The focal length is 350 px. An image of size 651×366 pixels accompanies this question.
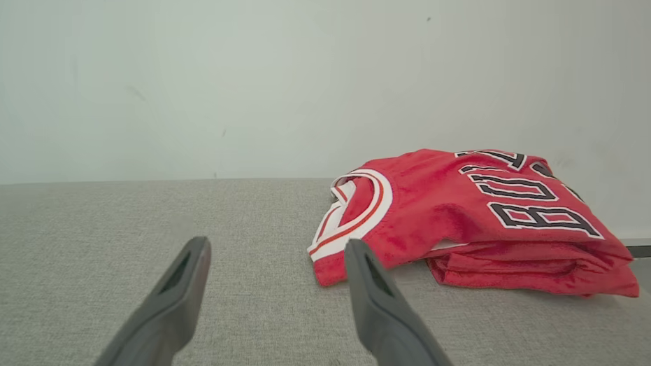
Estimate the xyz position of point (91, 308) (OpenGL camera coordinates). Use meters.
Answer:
(-0.162, -0.087, -0.216)

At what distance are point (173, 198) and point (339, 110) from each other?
411mm

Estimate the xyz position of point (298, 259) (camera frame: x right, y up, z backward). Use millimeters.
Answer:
(-23, -64, -284)

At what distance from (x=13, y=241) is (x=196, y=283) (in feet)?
1.08

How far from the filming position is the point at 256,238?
1.005 feet

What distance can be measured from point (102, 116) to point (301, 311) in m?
0.62

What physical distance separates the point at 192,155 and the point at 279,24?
305 millimetres

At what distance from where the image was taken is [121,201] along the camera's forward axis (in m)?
0.36

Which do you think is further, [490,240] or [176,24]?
[176,24]

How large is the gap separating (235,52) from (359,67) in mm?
232

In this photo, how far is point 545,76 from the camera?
73.6cm

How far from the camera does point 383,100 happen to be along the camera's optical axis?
2.311 feet

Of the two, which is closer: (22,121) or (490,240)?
(490,240)

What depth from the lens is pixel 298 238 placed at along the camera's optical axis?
312mm

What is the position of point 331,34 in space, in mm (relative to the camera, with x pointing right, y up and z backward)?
(10, 268, -640)

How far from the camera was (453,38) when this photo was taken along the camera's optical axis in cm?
67.8

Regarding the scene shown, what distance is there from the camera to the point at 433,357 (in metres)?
0.07

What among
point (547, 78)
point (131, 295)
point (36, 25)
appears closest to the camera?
point (131, 295)

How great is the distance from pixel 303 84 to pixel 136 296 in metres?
0.52

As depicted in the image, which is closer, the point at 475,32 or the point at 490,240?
the point at 490,240

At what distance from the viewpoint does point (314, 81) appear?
668 millimetres

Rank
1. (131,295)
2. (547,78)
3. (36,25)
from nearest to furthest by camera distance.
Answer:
(131,295) < (36,25) < (547,78)

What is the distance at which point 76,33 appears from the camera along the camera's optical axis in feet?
1.86
